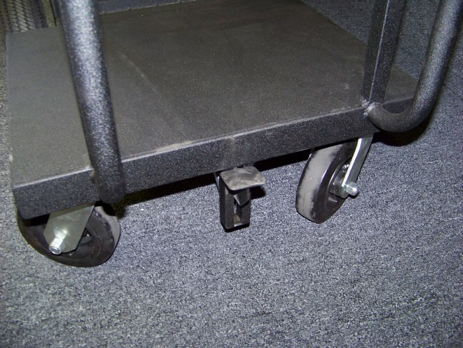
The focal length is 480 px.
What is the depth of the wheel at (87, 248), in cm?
69.4
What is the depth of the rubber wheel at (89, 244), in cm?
69.4
